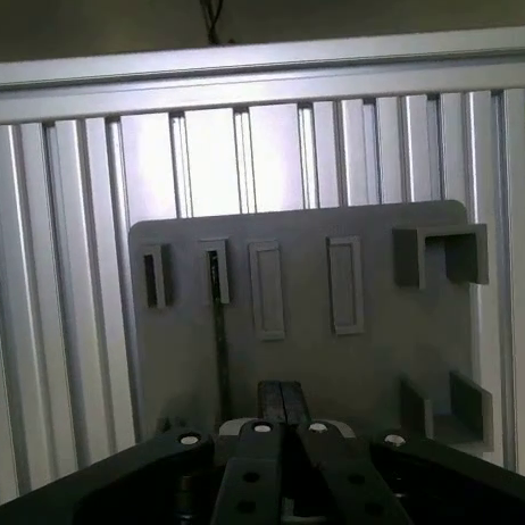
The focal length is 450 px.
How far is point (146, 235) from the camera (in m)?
0.272
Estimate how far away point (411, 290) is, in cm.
27.5
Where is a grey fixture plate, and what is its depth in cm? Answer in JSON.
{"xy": [331, 308], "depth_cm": 27.3}
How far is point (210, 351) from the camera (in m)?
0.276
